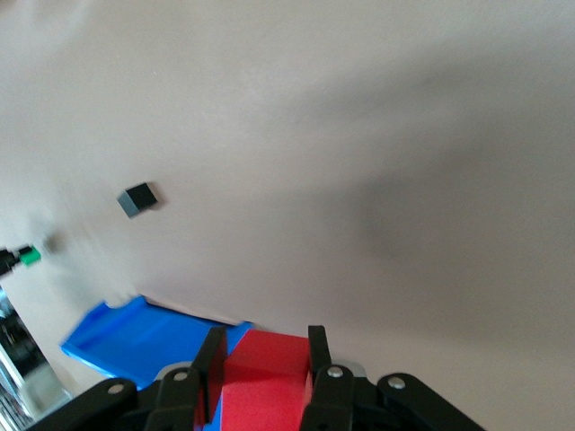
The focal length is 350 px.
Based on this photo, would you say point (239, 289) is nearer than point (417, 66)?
No

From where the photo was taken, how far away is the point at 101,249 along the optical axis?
2.268ft

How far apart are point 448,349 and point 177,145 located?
389 mm

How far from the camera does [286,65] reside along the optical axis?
31.7 cm

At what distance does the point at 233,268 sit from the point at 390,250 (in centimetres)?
23.2

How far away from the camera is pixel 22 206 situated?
0.84 meters

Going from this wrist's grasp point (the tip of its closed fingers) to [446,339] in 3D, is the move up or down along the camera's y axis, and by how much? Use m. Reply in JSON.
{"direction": "down", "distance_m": 0.063}

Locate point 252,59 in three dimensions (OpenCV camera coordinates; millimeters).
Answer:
(-35, -151, 333)

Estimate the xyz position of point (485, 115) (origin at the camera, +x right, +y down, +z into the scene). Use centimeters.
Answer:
(14.2, -7.4, 25.0)

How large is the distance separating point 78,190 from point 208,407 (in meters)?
0.64

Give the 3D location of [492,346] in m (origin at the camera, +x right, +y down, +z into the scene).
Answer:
(0.189, 0.121, 0.321)

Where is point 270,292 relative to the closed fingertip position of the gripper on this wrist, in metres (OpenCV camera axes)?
(-0.014, 0.040, 0.298)

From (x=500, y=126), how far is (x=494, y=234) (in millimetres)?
88

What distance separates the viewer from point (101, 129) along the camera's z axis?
20.38 inches

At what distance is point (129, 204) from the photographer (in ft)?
1.63

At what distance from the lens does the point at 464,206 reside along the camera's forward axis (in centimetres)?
28.4

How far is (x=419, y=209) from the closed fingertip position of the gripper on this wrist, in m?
0.20

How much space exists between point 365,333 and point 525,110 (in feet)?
0.90

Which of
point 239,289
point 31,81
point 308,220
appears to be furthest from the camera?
point 31,81

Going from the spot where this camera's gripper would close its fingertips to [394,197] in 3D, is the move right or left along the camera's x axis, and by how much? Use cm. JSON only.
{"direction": "right", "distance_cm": 10.6}

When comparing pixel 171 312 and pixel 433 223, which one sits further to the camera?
pixel 171 312

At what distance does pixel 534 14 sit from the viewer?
0.21m

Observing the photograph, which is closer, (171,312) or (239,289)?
(239,289)

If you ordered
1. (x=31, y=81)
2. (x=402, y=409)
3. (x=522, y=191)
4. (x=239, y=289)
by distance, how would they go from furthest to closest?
(x=31, y=81), (x=239, y=289), (x=522, y=191), (x=402, y=409)

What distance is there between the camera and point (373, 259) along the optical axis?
353mm

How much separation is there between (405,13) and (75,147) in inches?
21.95

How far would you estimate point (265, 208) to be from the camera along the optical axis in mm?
405
